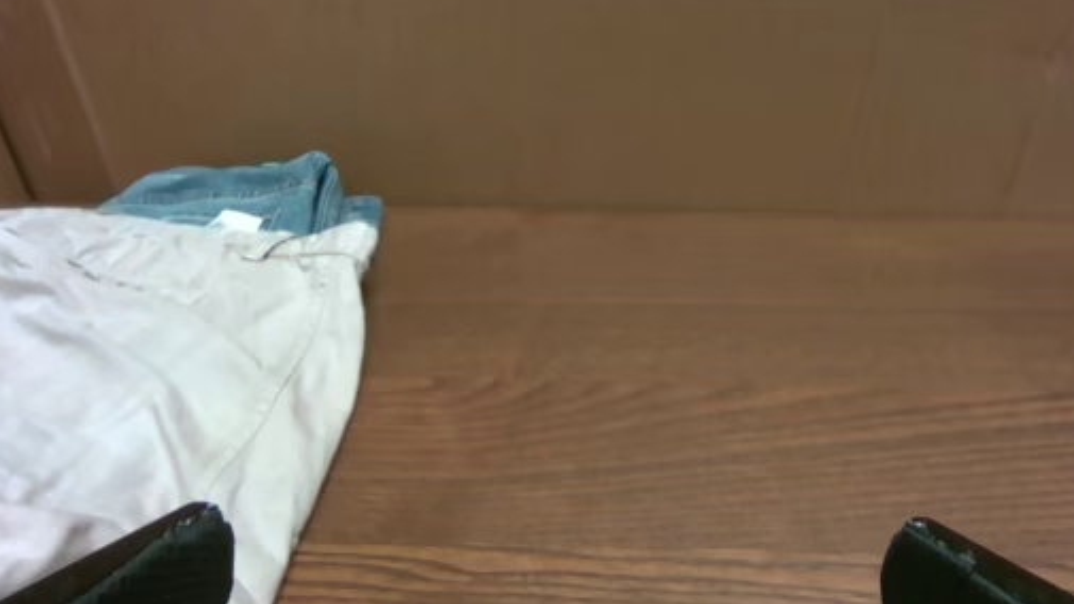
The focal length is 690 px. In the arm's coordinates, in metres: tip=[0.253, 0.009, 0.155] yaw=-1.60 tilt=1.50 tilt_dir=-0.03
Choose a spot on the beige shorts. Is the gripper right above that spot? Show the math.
Beige shorts: at (84, 405)
Where the gripper would land: below the picture
Offset right in the picture ≈ -0.232 m
Offset up in the picture ≈ 0.194 m
Picture right, in the arm's axes = (cos(yaw), sin(yaw)) = (cos(-1.60), sin(-1.60)) = (-0.029, -1.000)
Picture up, in the arm's axes = (-sin(yaw), cos(yaw)) = (1.000, -0.029)
Move = offset right × picture right + offset up × picture up = -0.232 × (-0.029, -1.000) + 0.194 × (1.000, -0.029) = (0.201, 0.226) m
Target = tip + move = (0.253, 0.009) + (0.201, 0.226) = (0.454, 0.235) m
Distance to move = √(0.201² + 0.226²) = 0.302 m
Lined up (within 0.02 m)? 0.302 ≥ 0.02, so no
